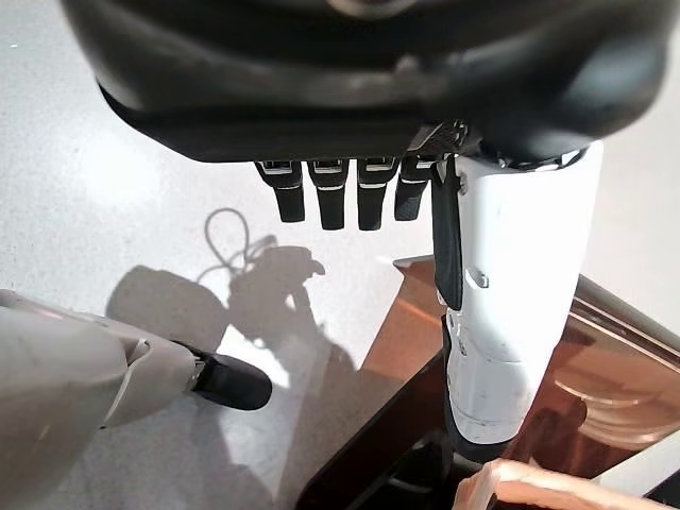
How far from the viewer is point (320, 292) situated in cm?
59.2

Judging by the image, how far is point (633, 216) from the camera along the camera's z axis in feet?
1.887

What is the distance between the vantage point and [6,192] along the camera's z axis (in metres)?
0.509

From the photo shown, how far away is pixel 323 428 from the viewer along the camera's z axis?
53.5cm

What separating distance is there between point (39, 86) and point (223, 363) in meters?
0.553

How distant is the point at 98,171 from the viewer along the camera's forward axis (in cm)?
55.0

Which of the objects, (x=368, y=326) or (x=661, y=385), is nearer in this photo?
(x=661, y=385)

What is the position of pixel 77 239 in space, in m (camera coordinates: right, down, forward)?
(-0.408, -0.015, 0.515)

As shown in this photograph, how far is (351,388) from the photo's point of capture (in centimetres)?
56.4

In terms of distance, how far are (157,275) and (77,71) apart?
39.2 cm

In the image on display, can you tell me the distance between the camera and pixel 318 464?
0.519 meters

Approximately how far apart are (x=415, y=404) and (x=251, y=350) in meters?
0.284

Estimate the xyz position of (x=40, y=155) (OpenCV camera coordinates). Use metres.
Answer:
(-0.482, -0.147, 0.535)

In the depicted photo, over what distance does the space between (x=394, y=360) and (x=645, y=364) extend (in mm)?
340

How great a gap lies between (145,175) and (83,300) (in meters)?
0.212

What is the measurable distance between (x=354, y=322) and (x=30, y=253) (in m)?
0.495

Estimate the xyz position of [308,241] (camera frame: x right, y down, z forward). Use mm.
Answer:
(-72, -14, 611)

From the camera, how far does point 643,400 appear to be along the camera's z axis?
17.51 inches

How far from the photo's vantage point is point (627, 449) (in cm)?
45.1
